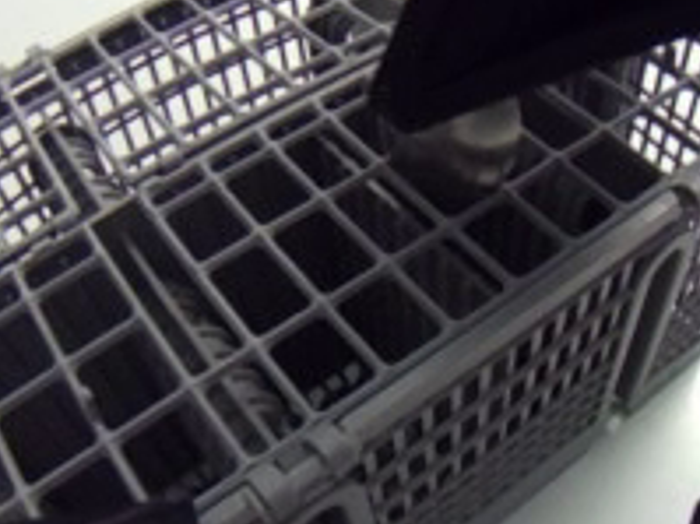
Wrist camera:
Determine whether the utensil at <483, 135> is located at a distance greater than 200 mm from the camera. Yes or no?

No

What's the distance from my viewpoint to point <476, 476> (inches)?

7.4

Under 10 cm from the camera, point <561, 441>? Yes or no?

No

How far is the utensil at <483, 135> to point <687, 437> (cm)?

14.2

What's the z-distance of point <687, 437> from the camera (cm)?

24.0

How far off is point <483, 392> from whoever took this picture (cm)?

15.5

